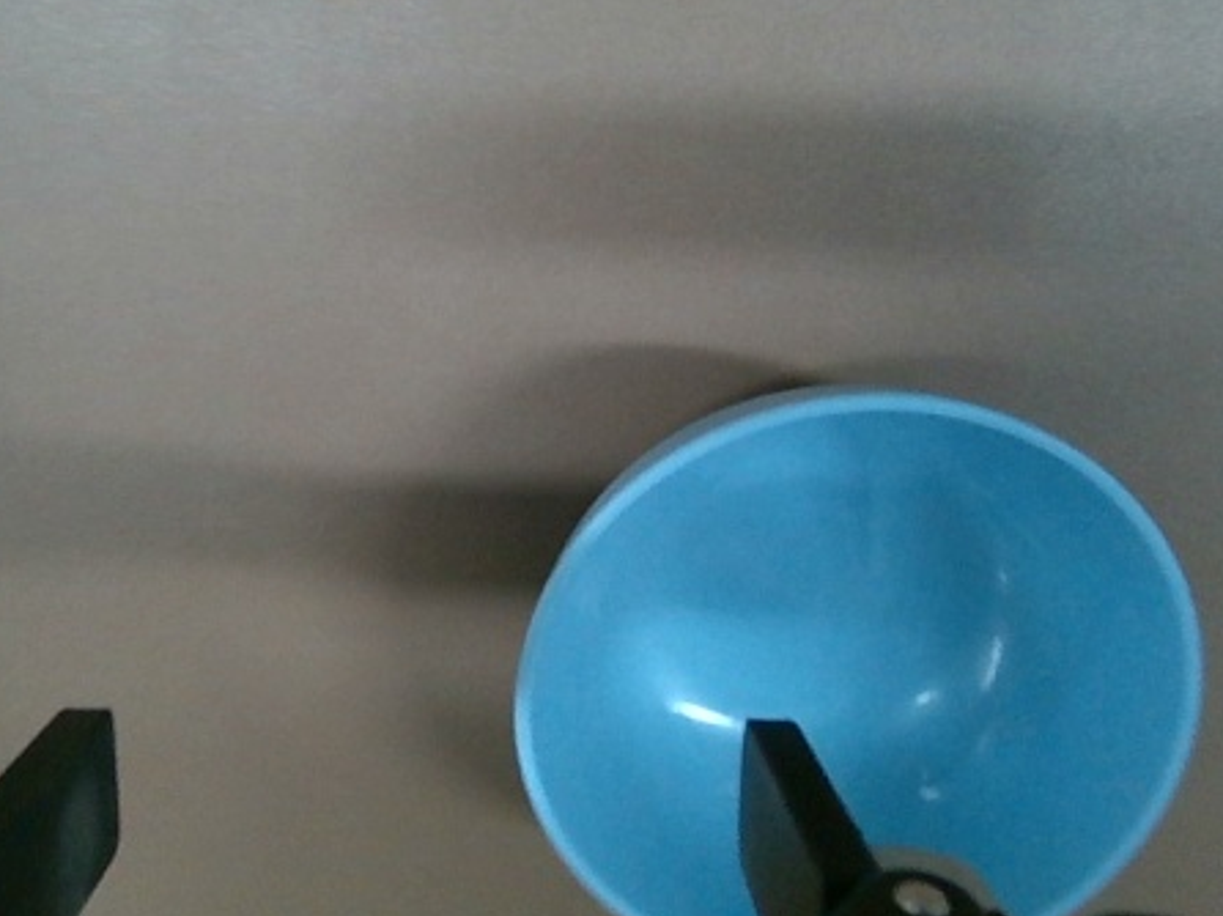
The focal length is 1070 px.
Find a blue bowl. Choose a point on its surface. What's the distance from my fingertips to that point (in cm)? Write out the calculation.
Where the fingertips would meet: pixel (430, 775), depth ≈ 16.4 cm
Blue bowl: pixel (906, 574), depth ≈ 25.4 cm
Forward = object depth - fingertip depth = 25.4 - 16.4 = 9.0 cm
Right of the fingertips ≈ 10.8 cm
Down from the fingertips ≈ -1.4 cm
Straight-line distance = √(forward² + right² + down²) = √(9.0² + 10.8² + (-1.4)²) = 14.1 cm
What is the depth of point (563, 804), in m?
0.227
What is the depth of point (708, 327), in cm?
24.9
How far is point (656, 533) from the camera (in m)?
0.250
